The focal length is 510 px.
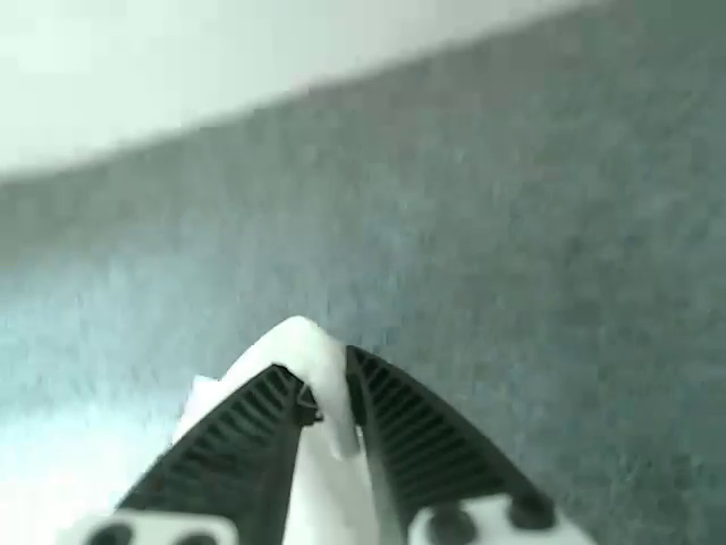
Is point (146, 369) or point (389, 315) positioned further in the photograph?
point (146, 369)

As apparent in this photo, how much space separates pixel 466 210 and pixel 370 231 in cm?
7.0

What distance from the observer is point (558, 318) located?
0.318 meters

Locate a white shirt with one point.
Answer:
[323,352]

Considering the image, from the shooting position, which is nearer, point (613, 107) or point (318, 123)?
point (613, 107)

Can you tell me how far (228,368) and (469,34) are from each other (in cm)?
31.2

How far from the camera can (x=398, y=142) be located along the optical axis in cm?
39.0

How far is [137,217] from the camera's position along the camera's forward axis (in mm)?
437

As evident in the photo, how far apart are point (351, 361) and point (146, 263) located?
1.102ft

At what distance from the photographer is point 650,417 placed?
287mm

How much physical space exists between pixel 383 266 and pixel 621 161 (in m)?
0.171

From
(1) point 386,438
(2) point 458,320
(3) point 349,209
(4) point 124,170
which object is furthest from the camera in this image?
(4) point 124,170

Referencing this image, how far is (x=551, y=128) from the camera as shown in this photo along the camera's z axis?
14.18 inches

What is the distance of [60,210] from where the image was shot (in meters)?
0.464

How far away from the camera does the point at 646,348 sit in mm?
300

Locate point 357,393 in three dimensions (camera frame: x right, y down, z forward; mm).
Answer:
(-1, 29, 122)

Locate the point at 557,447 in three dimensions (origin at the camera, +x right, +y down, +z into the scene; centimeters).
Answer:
(11.2, 10.0, 29.4)

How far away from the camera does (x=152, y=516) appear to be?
0.077 metres
